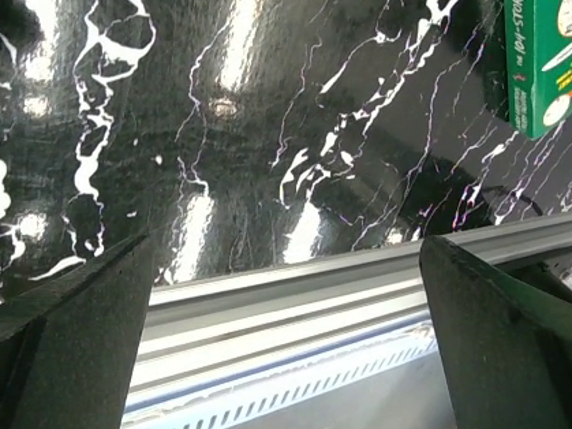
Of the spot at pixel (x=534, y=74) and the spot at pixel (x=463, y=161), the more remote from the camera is the spot at pixel (x=463, y=161).
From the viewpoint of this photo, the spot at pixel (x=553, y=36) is 28.5 cm away.
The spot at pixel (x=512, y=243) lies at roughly 50.3 cm from the camera.
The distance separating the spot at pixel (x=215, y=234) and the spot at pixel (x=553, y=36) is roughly 21.5 cm.
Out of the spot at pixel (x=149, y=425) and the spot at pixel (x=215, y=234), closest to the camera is the spot at pixel (x=215, y=234).
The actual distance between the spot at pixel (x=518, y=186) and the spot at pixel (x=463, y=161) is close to 9.8 cm.
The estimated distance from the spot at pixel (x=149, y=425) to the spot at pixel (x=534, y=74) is 33.1 cm.
